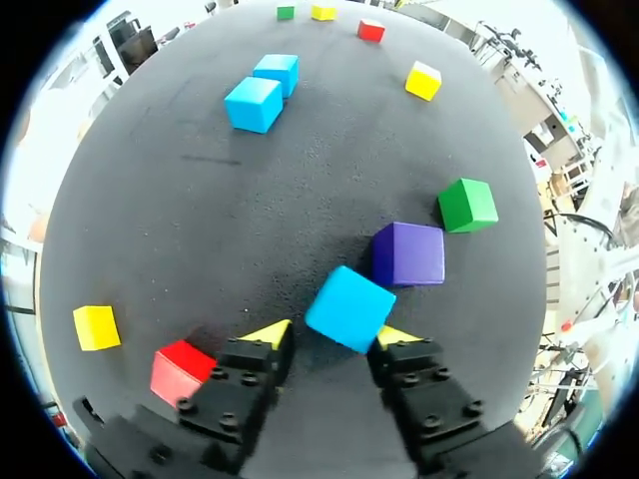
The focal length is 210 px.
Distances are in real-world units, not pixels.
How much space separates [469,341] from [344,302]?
0.12 m

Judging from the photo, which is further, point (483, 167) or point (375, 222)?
point (483, 167)

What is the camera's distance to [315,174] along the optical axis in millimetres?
130

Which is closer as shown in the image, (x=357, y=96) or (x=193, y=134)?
(x=193, y=134)

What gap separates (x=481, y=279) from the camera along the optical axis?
0.13 m

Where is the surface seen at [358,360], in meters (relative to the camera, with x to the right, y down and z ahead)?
(0.017, 0.068, 0.109)

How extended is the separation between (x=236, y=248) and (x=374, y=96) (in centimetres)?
17.6

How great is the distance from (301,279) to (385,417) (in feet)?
0.36

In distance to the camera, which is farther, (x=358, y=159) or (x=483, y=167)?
(x=483, y=167)

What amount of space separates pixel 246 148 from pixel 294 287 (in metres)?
0.10

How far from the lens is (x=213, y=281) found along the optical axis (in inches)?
4.22

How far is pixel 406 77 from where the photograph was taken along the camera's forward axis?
17.6 centimetres

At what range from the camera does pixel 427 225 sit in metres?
0.13

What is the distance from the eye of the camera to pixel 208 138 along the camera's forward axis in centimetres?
12.6

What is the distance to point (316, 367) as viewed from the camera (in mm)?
105

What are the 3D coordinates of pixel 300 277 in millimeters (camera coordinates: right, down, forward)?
(-16, 19, 115)

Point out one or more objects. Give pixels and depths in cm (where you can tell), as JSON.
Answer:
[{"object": "red cube", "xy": [181, 372], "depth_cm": 6.7}, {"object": "purple cube", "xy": [409, 254], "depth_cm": 9.5}, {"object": "light blue cube", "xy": [349, 308], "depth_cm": 8.4}, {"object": "yellow cube", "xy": [96, 327]}]

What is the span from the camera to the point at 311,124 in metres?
0.14
